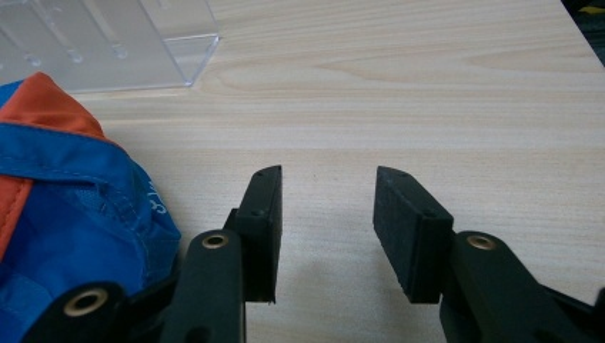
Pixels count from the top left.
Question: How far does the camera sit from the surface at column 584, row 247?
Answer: About 10.0 cm.

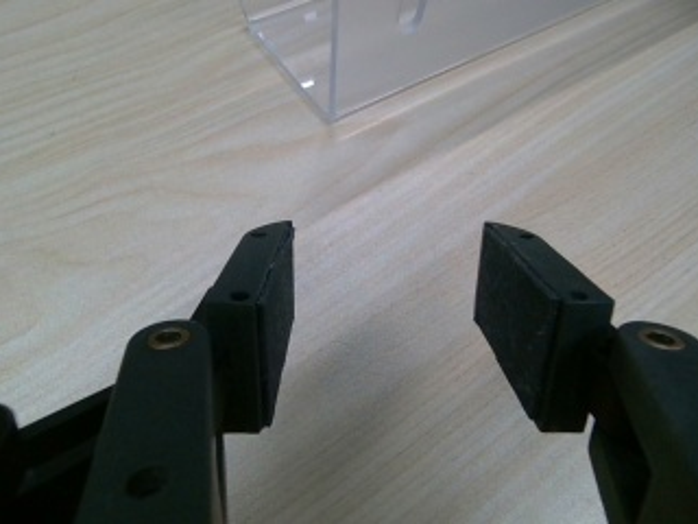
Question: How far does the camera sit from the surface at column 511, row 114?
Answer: About 17.9 cm.

